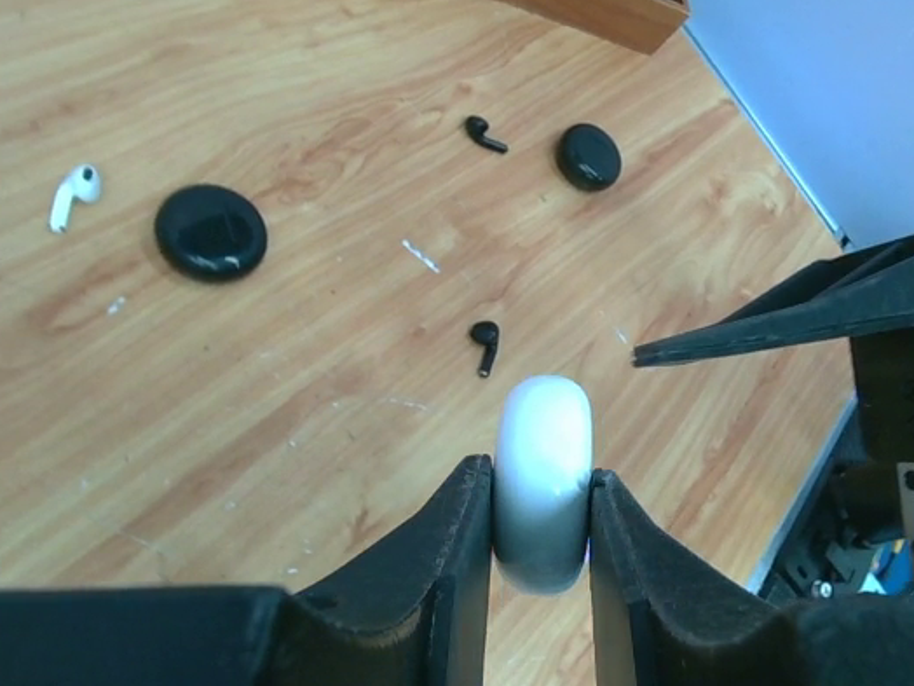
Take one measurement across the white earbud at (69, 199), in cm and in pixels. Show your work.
Real span ≈ 3.0 cm
Edges: (49, 220), (99, 171)
Apparent span = √((99 - 49)² + (220 - 171)²) = 70 px
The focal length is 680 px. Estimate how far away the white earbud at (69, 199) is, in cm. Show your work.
Depth = focal length · real span / apparent span = 680 · 3.0 / 70 = 29.1 cm
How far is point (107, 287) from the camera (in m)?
0.302
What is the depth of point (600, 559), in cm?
10.7
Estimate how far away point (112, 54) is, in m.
0.333
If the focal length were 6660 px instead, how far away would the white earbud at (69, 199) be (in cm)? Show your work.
Depth = focal length · real span / apparent span = 6660 · 3.0 / 70 = 285.4 cm
